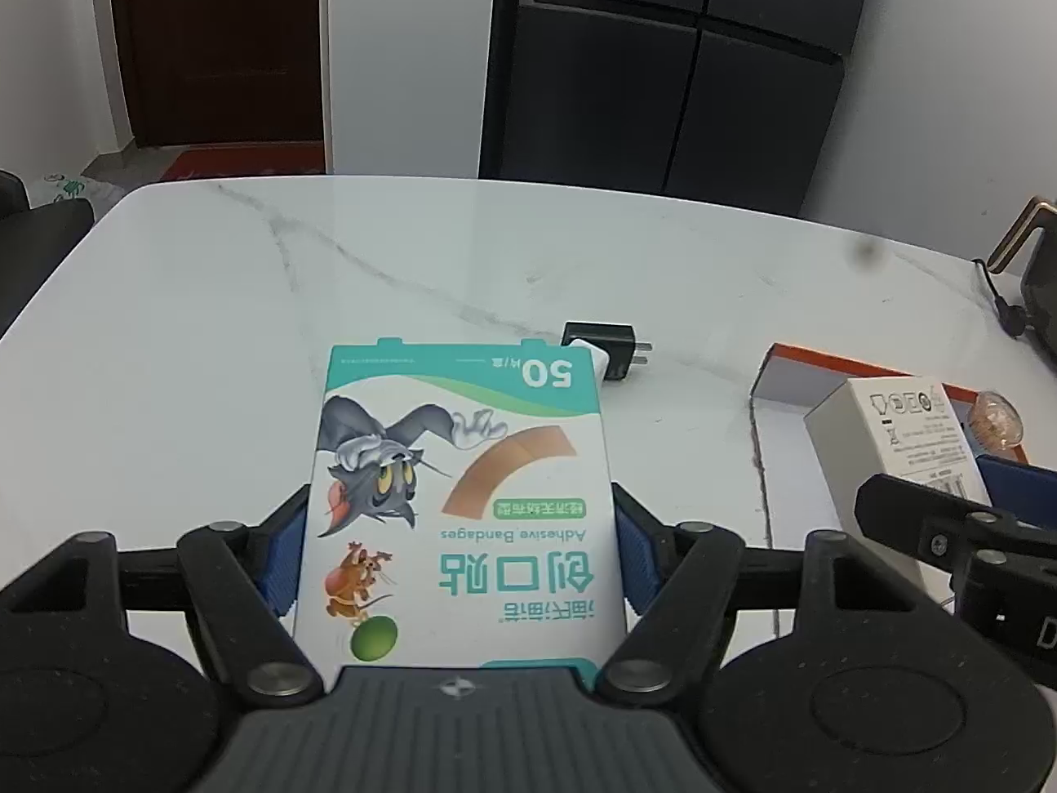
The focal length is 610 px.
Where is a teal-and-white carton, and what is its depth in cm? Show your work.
Pixel: (462, 509)
Edge pixels: (307, 512), (612, 511)
Apparent size = √((612 − 307)² + (512 − 511)²) = 305 px
Real size ≈ 6.3 cm
Depth = focal length × real size / apparent size = 610 × 6.3 / 305 = 12.6 cm
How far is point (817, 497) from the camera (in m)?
0.323
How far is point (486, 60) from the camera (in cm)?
113.2
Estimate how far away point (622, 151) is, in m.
1.286
